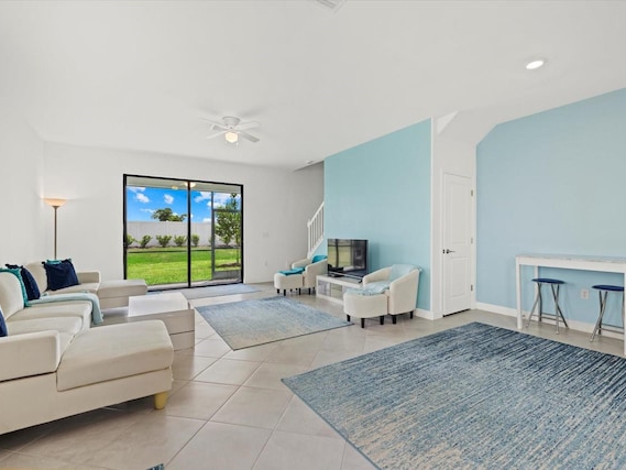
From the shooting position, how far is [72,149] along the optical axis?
5934 millimetres

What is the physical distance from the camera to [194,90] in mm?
3560

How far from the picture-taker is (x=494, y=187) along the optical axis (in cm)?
468

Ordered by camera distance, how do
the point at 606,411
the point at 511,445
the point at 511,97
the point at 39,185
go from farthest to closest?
the point at 39,185
the point at 511,97
the point at 606,411
the point at 511,445

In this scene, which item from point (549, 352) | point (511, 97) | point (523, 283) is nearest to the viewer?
point (549, 352)

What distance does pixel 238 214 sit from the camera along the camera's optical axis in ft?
25.2

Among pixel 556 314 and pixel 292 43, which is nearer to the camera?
pixel 292 43

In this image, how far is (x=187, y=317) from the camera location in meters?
3.33

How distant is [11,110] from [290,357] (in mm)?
4484

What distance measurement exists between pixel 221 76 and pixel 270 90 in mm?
550

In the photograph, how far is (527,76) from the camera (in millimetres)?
3178

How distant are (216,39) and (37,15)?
124 cm

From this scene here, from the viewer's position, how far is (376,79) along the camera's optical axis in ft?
10.7

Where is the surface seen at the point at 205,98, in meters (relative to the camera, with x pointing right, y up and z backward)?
(-1.27, 1.62, -3.76)

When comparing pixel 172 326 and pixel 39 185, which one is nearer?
pixel 172 326

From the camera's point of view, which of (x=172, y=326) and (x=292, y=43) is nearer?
(x=292, y=43)

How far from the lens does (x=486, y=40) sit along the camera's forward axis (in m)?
2.57

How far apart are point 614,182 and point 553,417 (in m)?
3.03

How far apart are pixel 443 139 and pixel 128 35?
391 cm

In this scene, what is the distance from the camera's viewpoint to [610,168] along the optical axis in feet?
11.7

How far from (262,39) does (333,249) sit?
382cm

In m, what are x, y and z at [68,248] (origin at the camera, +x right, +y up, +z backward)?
(-4.51, -0.24, -5.94)

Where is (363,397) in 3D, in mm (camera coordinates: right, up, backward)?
(377, -1204, -2311)
